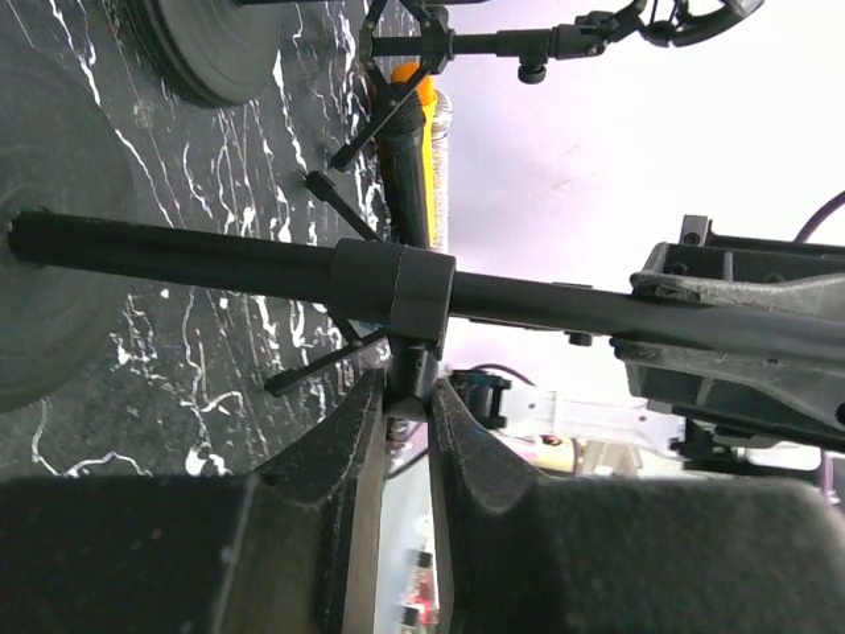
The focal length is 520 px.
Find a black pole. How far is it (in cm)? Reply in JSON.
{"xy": [177, 256], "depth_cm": 14.5}
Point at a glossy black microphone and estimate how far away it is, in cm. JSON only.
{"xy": [403, 135], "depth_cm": 48.7}
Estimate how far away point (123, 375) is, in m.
0.231
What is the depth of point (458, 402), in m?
0.115
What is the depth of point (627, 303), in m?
0.133
